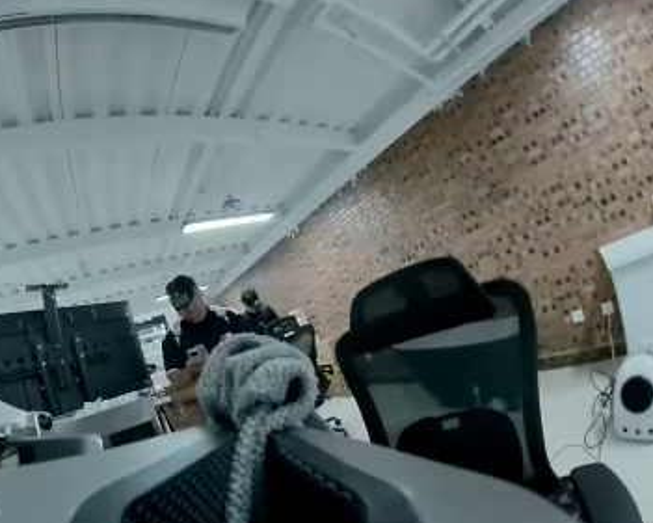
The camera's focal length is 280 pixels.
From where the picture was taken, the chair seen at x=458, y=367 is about 0.66 m away.
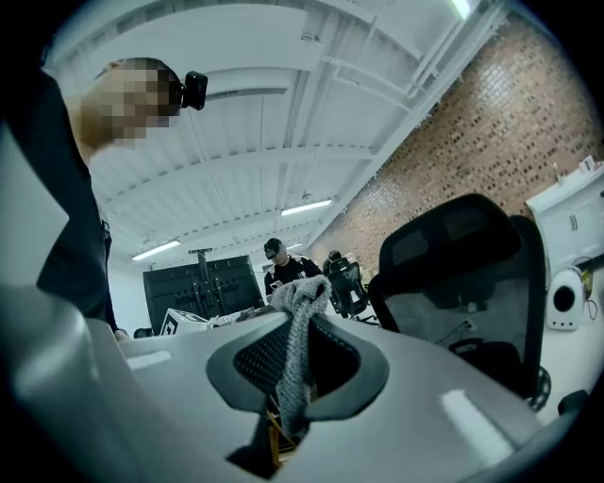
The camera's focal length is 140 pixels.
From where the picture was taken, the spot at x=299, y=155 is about 1.91 m away.
